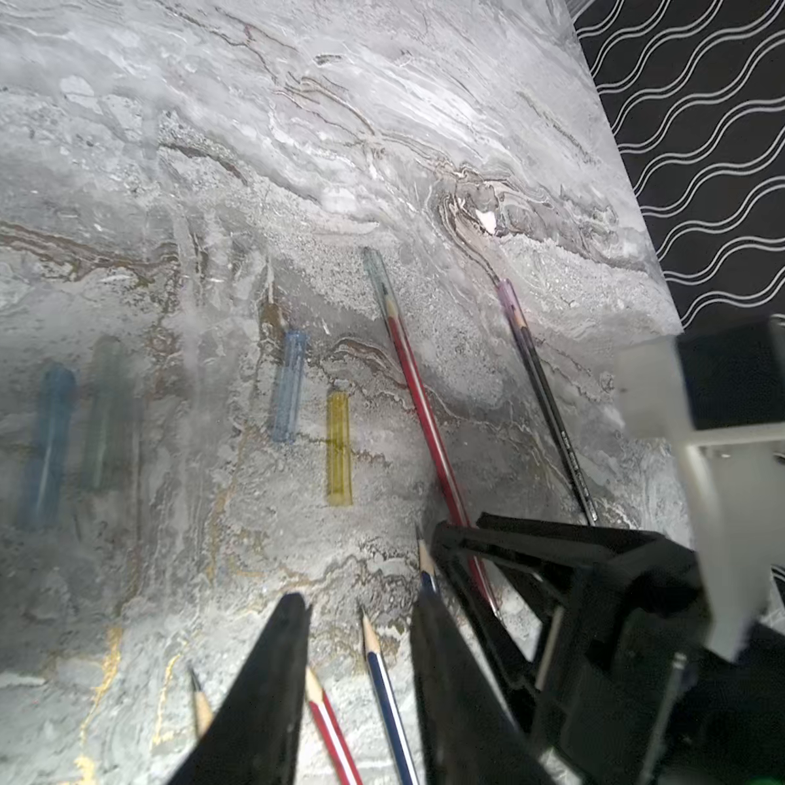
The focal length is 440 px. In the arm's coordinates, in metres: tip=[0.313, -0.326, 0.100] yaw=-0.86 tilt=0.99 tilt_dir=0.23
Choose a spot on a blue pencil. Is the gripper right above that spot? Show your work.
Blue pencil: pixel (384, 680)
Where the gripper would land: (231, 594)
Error right in the picture ≈ 0.065 m
Error up in the picture ≈ -0.032 m
Picture right, in the arm's axes = (cos(yaw), sin(yaw)) = (cos(-0.86), sin(-0.86)) = (0.652, -0.758)
Picture up, in the arm's axes = (-sin(yaw), cos(yaw)) = (0.758, 0.652)
Move = error right × picture right + error up × picture up = 0.065 × (0.652, -0.758) + (-0.032) × (0.758, 0.652) = (0.018, -0.070) m
Goal = tip + move = (0.313, -0.326) + (0.018, -0.070) = (0.331, -0.396) m
Length of the move = √(0.018² + (-0.070)²) = 0.072 m
Lined up (within 0.02 m)? 0.072 ≥ 0.02, so no
